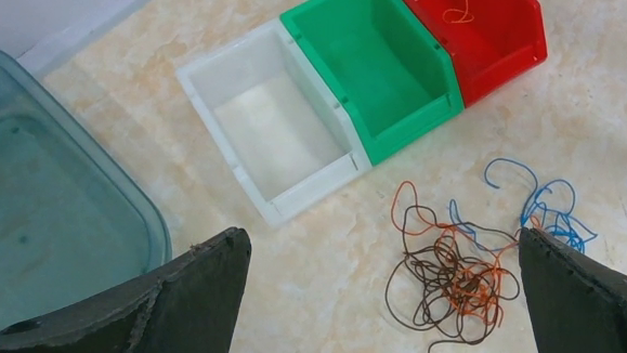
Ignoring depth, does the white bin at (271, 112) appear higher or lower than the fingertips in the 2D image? higher
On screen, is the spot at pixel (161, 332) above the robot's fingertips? no
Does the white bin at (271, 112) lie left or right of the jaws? left
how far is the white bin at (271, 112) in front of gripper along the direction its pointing 0.325 meters
